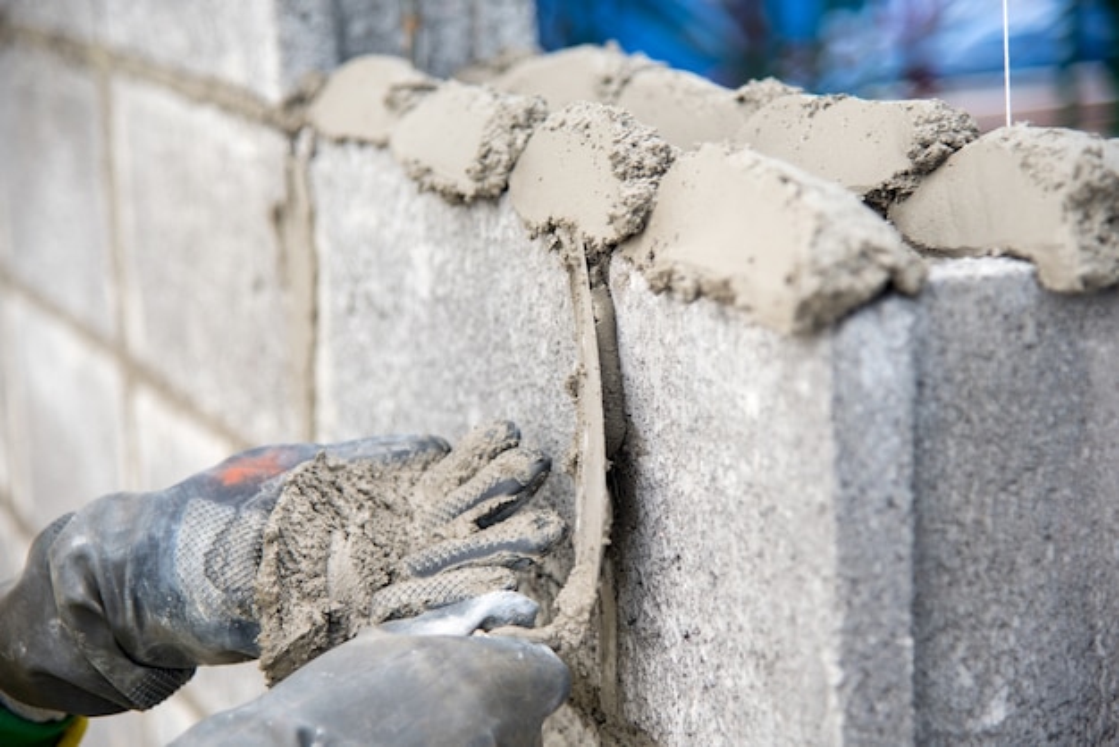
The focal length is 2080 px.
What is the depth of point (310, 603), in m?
0.98
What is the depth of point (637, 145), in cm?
94.8
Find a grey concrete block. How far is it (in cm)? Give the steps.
Position in the image: (762, 526)
Opposite edges: (737, 311), (780, 744)
Apparent size = sqrt((780 - 737)**2 + (744 - 311)**2) = 435 px
True size ~ 18.1 cm
Depth = focal length * true size / apparent size = 2080 * 18.1 / 435 = 86.5 cm
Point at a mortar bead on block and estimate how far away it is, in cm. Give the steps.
Position in the image: (769, 240)
Opposite edges: (651, 215), (923, 276)
Apparent size = sqrt((923 - 651)**2 + (276 - 215)**2) = 279 px
True size ~ 11.3 cm
Depth = focal length * true size / apparent size = 2080 * 11.3 / 279 = 84.2 cm
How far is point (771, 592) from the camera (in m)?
0.87
